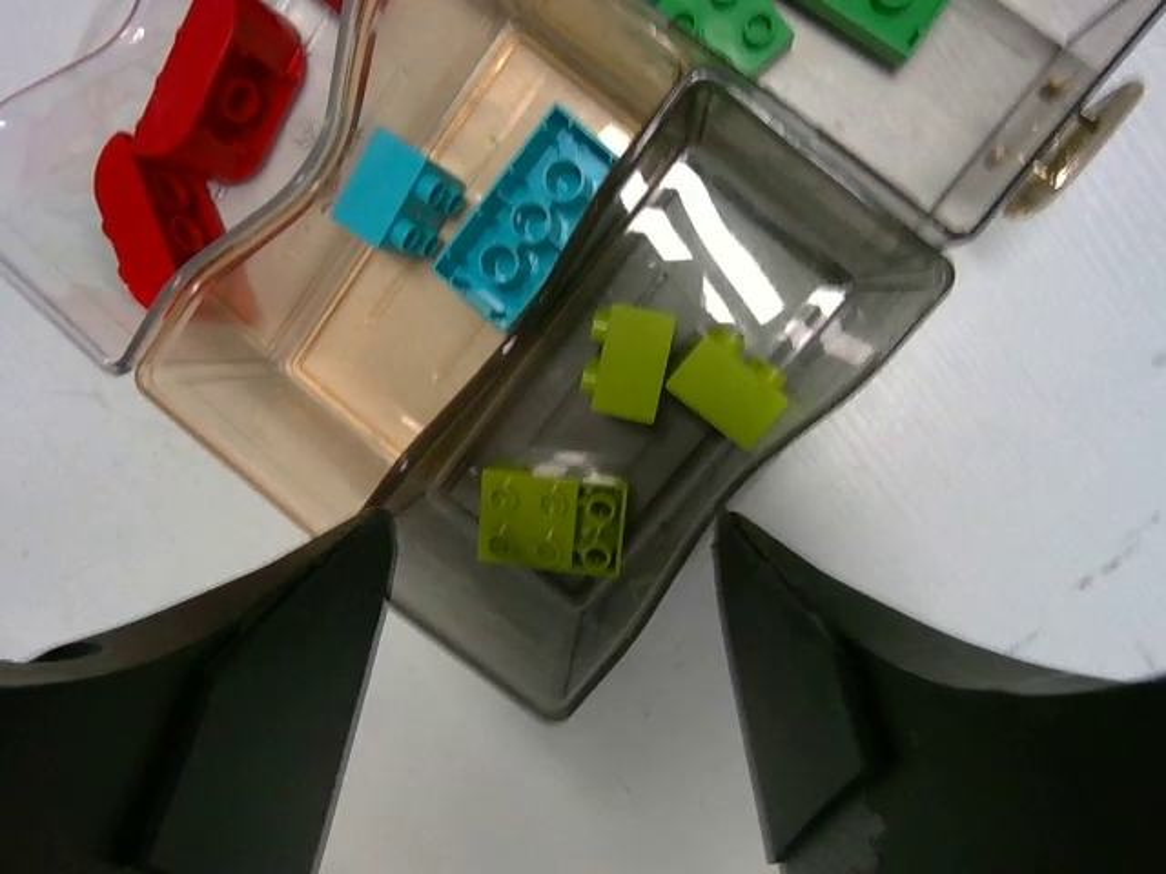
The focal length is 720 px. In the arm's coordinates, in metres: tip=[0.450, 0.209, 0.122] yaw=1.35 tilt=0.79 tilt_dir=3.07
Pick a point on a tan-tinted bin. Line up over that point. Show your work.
Tan-tinted bin: at (348, 365)
Spot straight below the gripper: (609, 465)
Error right in the image ≈ -0.097 m
Error up in the image ≈ 0.034 m
Image right, in the arm's axes = (cos(yaw), sin(yaw)) = (cos(1.35), sin(1.35)) = (0.219, 0.976)
Image up, in the arm's axes = (-sin(yaw), cos(yaw)) = (-0.976, 0.219)
Move = error right * image right + error up * image up = -0.097 * (0.219, 0.976) + 0.034 * (-0.976, 0.219) = (-0.054, -0.087) m
New position = tip + move = (0.450, 0.209) + (-0.054, -0.087) = (0.396, 0.122) m
Length of the move = sqrt((-0.054)^2 + (-0.087)^2) = 0.102 m
Lined up already (within 0.02 m)? 0.102 >= 0.02, so no
